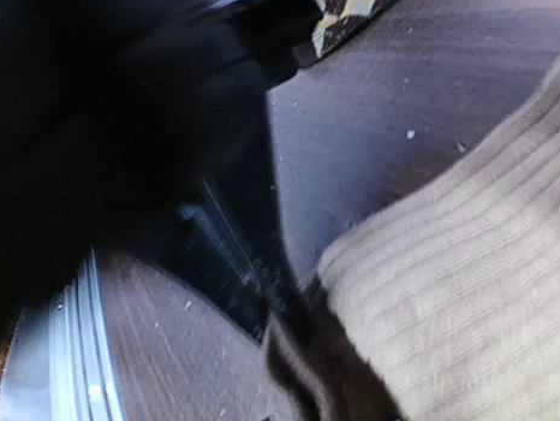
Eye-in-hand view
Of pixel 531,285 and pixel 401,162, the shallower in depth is pixel 531,285.
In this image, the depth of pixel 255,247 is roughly 0.099 meters.
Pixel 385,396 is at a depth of 0.098 meters.
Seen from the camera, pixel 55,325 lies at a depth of 0.409 meters.
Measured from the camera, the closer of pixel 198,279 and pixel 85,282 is pixel 198,279.
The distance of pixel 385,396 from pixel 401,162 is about 0.075 meters.
